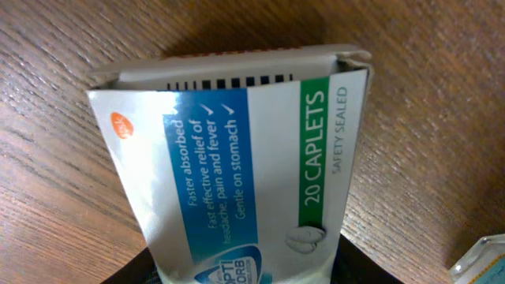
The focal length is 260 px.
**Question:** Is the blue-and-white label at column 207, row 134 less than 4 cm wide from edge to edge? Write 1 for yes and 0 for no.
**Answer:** 1

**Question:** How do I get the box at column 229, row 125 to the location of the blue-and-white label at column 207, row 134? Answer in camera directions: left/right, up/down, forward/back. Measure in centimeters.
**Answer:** Left by 0.4 cm, then down by 0.2 cm, then forward by 0.1 cm

